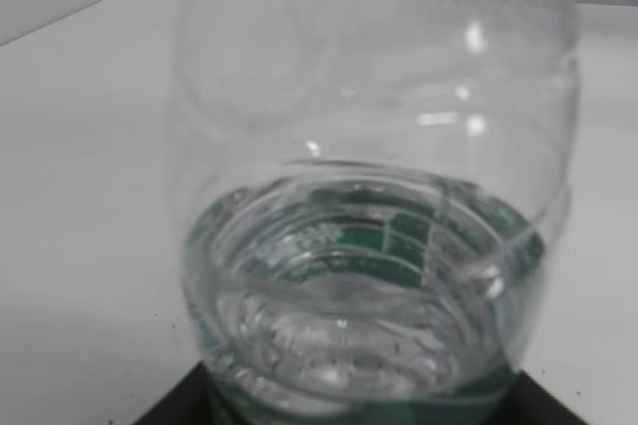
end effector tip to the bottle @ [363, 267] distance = 9.0 centimeters
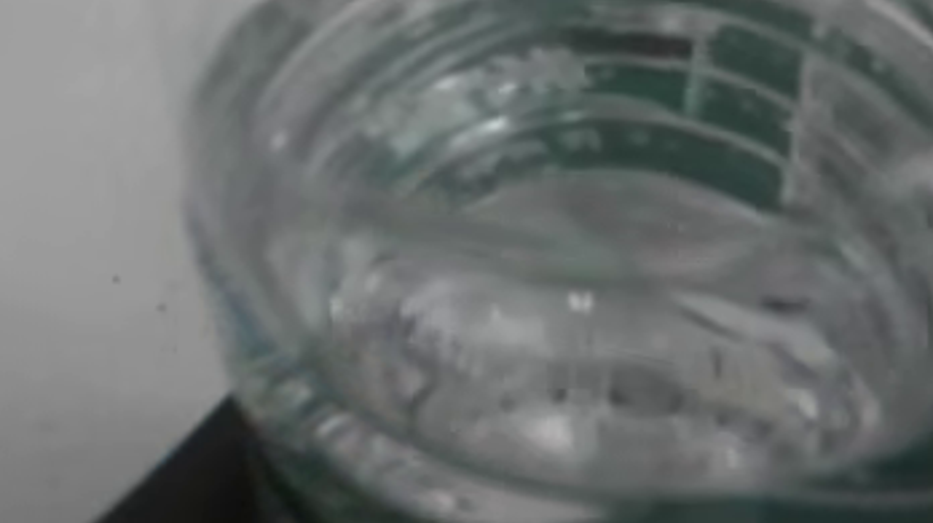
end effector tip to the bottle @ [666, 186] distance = 8.1 centimeters
